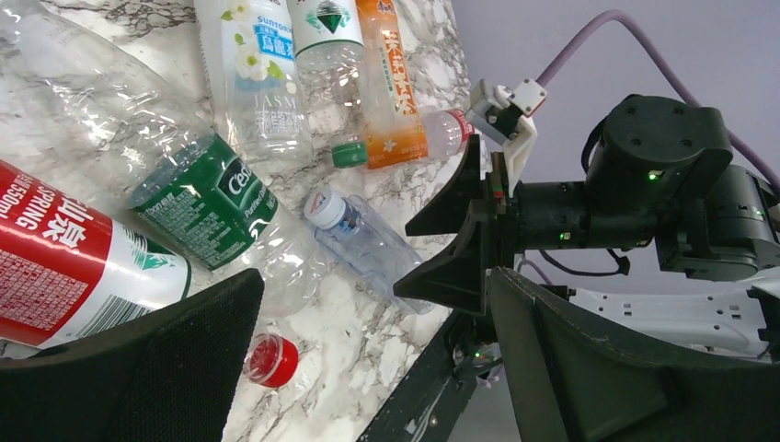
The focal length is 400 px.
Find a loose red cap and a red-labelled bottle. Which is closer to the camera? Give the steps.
Loose red cap: pixel (273, 359), depth: about 25.2 cm
Red-labelled bottle: pixel (55, 267), depth: about 15.2 cm
Compare the depths: 15.2 < 25.2
Closer to the camera: red-labelled bottle
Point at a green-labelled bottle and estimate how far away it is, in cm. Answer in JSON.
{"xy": [207, 203], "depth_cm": 21.4}
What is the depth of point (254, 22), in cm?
25.4
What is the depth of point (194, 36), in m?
0.282
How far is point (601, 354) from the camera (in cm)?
7.4
